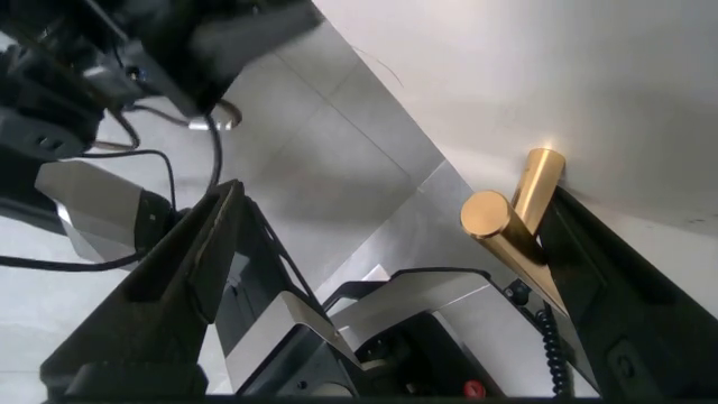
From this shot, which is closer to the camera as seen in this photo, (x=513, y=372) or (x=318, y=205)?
(x=513, y=372)

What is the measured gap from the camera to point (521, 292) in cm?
67.5

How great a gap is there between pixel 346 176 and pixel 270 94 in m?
0.301

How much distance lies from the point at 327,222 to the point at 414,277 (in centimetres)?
35.9

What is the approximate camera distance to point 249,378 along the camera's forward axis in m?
0.461

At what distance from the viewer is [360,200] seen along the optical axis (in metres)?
1.021

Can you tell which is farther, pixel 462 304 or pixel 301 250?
pixel 301 250

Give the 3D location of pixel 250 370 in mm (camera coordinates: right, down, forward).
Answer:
(-136, 217, 466)

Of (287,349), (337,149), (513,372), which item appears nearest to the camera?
(287,349)

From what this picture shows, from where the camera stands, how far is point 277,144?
31.60 inches

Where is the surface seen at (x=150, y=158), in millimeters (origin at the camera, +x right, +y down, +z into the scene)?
(-396, -80, 702)

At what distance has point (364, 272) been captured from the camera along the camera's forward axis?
45.68 inches

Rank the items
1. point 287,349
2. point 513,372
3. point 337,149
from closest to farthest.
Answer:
point 287,349
point 513,372
point 337,149

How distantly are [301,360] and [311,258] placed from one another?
2.100 ft

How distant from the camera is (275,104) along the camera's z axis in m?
0.742

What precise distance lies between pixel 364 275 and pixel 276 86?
2.151 feet

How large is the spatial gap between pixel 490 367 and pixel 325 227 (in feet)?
1.786

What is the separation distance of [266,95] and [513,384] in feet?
2.303

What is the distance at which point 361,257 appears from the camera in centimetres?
115.8

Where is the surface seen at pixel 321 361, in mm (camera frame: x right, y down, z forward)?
(-44, 196, 445)

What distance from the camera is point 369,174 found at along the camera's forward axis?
0.976m

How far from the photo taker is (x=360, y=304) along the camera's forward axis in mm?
764

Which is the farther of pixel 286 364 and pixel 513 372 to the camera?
pixel 513 372
